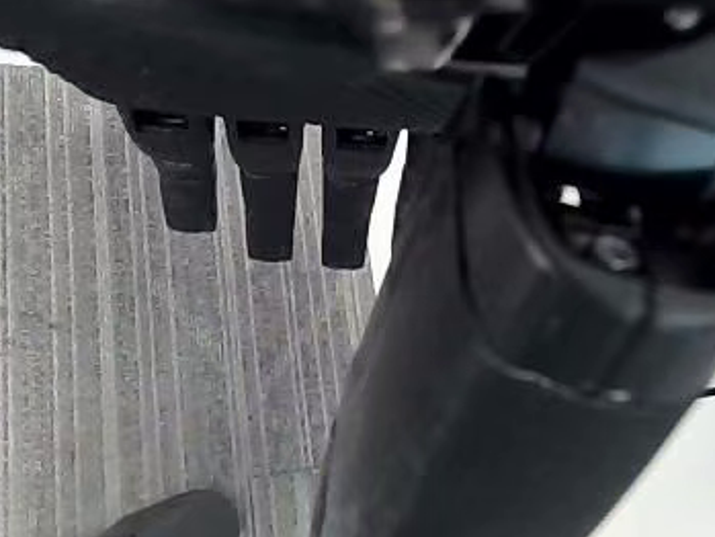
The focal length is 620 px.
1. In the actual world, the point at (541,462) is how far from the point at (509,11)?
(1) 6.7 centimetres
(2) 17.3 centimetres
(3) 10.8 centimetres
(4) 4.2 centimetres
4
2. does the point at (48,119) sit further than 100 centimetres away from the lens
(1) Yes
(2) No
2
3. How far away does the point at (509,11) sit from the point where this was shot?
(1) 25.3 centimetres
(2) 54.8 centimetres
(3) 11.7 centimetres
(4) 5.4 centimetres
4
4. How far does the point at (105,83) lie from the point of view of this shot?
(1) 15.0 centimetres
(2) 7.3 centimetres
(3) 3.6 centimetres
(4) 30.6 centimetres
2
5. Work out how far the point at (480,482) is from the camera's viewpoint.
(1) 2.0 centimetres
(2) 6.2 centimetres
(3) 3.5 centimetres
2
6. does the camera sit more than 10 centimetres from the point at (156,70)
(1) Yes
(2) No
2
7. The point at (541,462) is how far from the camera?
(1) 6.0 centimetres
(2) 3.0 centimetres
1
